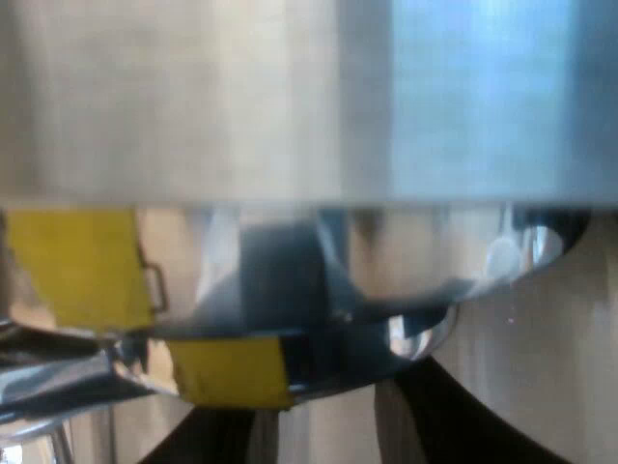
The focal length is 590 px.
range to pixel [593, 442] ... 16.1 cm
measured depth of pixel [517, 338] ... 15.9 cm
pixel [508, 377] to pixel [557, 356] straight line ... 1.4 cm
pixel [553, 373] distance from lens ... 15.9 cm
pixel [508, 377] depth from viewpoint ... 16.3 cm
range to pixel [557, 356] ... 15.7 cm
